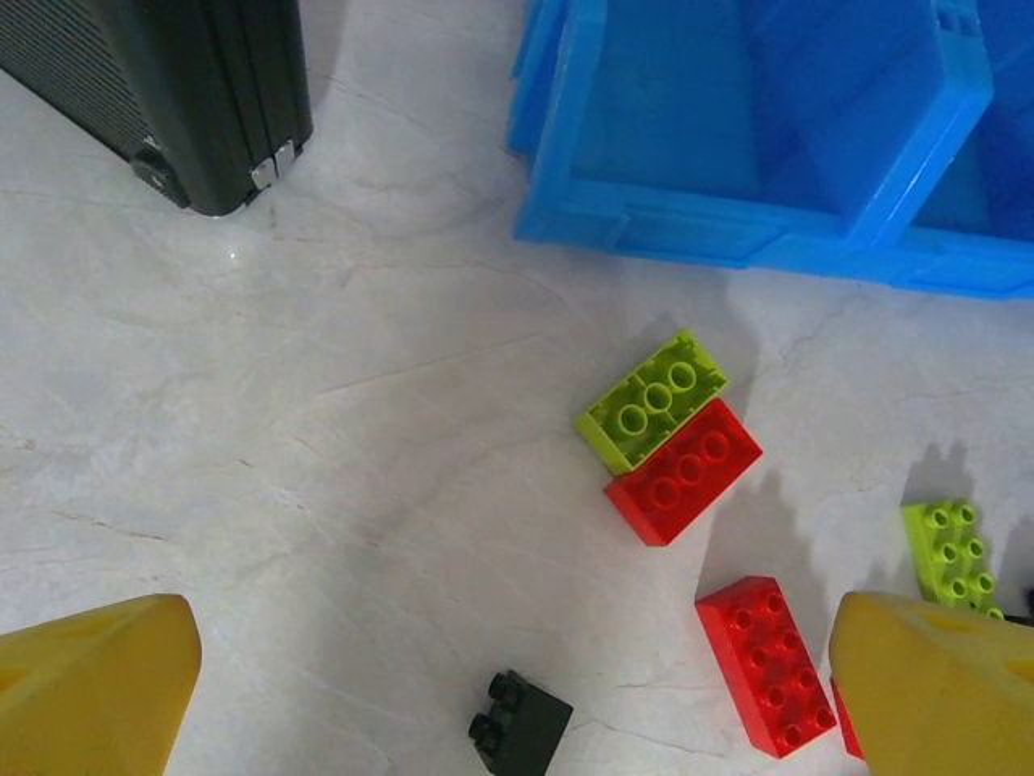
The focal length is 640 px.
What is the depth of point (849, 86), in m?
0.275
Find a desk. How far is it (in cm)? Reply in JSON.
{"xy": [323, 404], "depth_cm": 26.4}
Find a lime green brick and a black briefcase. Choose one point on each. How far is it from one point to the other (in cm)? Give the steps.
Lime green brick: at (655, 400), depth ≈ 28.0 cm
Black briefcase: at (194, 81), depth ≈ 18.4 cm
Difference across the image ≈ 18.3 cm
Depth difference = 28.0 − 18.4 = 9.6 cm
Distance = √(difference across the image² + depth difference²) = √(18.3² + 9.6²) = 20.7 cm
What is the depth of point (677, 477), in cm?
26.8
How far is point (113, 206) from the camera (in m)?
0.264
